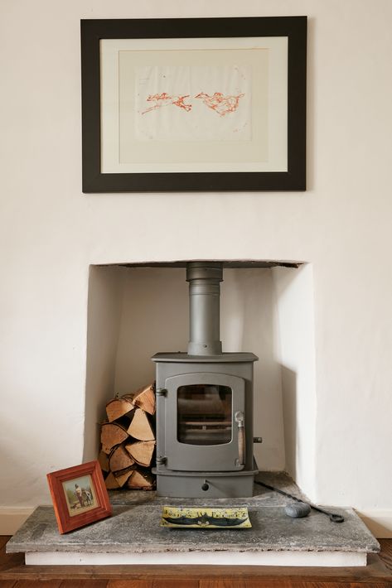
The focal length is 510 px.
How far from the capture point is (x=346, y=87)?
2174 millimetres

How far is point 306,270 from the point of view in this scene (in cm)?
225

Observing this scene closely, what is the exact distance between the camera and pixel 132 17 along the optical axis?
7.20 ft

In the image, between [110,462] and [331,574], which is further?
[110,462]

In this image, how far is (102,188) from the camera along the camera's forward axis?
7.22 ft

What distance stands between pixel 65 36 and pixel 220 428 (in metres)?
1.83

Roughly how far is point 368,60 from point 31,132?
147cm

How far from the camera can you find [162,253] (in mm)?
2211

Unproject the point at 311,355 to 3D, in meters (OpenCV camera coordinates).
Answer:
(0.50, 0.27, 2.22)

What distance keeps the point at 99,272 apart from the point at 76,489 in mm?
941

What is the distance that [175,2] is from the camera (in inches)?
86.0

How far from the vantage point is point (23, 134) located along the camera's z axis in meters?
2.22

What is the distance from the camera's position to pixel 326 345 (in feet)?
7.17

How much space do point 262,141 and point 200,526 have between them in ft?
5.17

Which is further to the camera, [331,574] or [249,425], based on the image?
[249,425]

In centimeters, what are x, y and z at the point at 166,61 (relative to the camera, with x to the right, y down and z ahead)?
(-13, -99, 219)

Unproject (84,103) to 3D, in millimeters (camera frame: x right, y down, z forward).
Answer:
(-478, -812, 2191)

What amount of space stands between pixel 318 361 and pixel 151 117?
127cm

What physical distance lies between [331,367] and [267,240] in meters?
0.61

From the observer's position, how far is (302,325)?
232 cm

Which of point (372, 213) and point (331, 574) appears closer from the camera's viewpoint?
point (331, 574)
